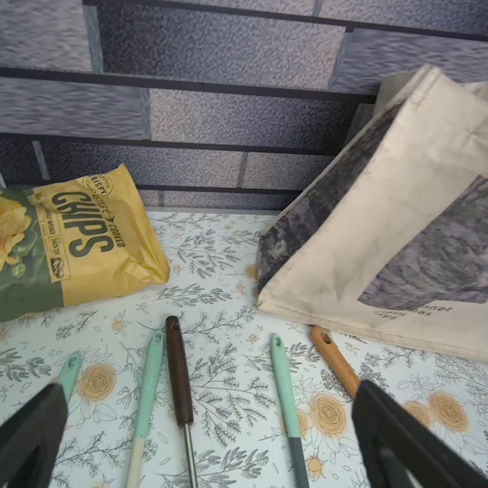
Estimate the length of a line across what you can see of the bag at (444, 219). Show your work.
Real span: about 30.2 cm
Endpoints: (422, 348), (468, 85)
Apparent span = sqrt((468 - 422)^2 + (348 - 85)^2) = 267 px
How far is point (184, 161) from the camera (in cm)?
52.7
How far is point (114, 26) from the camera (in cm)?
38.7
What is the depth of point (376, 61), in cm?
44.7
